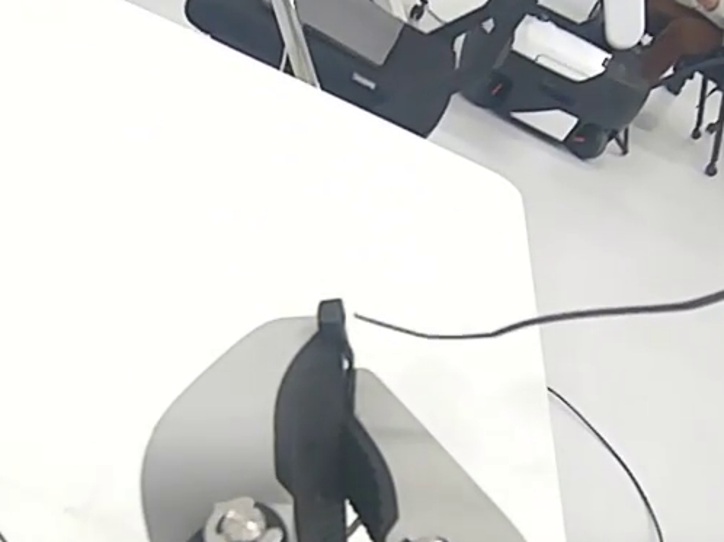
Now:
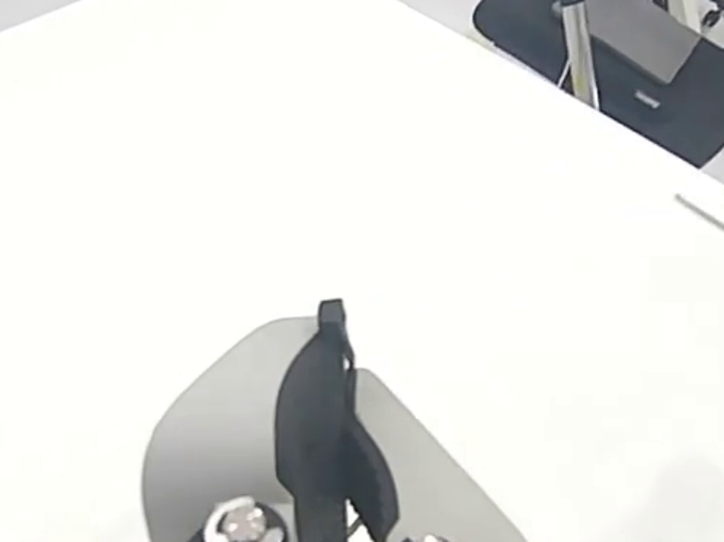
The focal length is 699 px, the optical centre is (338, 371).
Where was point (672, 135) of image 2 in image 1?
[394, 112]
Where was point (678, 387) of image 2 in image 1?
[421, 331]
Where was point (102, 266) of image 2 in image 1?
out of view
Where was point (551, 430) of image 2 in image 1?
hidden
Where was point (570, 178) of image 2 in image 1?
[296, 153]
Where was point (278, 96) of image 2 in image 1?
out of view
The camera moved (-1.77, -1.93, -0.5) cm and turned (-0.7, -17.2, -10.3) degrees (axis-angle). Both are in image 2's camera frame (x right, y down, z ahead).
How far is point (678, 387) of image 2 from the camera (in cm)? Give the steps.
Match in image 1: (421, 331)
Lens distortion: small
With the camera's turn undone = (421, 331) rotated by (0.7, 17.2, 10.3) degrees = (655, 355)
Parallax in y = 355 - 387 = -32 px
Pixels from centre = 355 - 371 = -16 px
Depth = (focal length * move down - pixels from centre * move ahead) / parallax = (699 * (-1.93) - (-16) * (-0.5)) / (-32) = (-1349.07 - 8) / (-32) = -1357.07 / (-32) = 42.4 cm
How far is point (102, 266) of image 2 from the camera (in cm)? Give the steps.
Match in image 1: out of view, so can't triangulate
Depth by eye ≈ 36.3 cm
